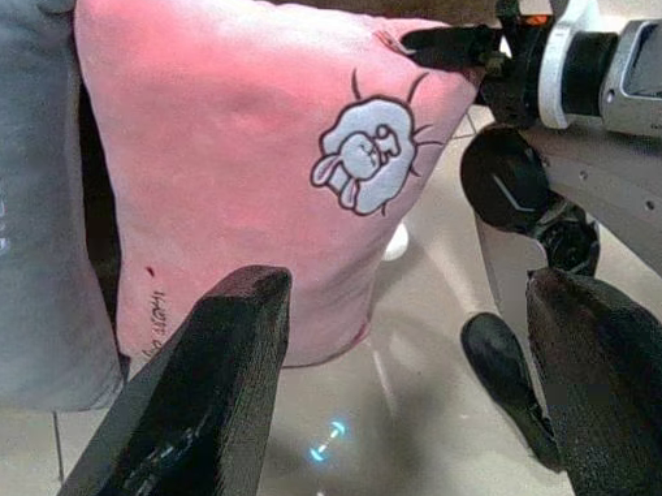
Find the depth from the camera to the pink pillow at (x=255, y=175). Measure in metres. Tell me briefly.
0.338 m from the camera.
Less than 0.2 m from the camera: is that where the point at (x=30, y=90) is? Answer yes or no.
no
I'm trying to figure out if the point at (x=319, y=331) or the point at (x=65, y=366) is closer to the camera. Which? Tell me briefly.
The nearer one is the point at (x=65, y=366).
